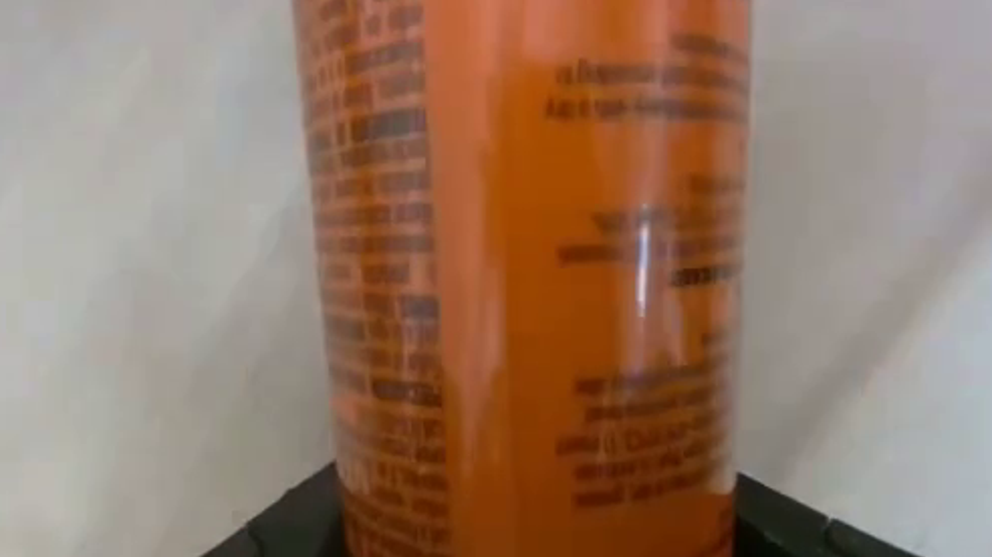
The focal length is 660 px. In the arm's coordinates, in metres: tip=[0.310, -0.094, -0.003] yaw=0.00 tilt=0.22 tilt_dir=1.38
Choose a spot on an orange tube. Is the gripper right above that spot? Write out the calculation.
Orange tube: at (533, 342)
Going straight down, the gripper lands at: (507, 461)
Error right in the picture ≈ -0.004 m
Error up in the picture ≈ 0.026 m
Picture right, in the arm's axes = (cos(yaw), sin(yaw)) = (cos(0.00), sin(0.00)) = (1.000, 0.000)
Picture up, in the arm's axes = (-sin(yaw), cos(yaw)) = (0.000, 1.000)
Move = error right × picture right + error up × picture up = -0.004 × (1.000, 0.000) + 0.026 × (0.000, 1.000) = (-0.004, 0.026) m
New position = tip + move = (0.310, -0.094) + (-0.004, 0.026) = (0.306, -0.068) m
Length of the move = √((-0.004)² + 0.026²) = 0.026 m
Lined up (within 0.02 m)? 0.026 ≥ 0.02, so no
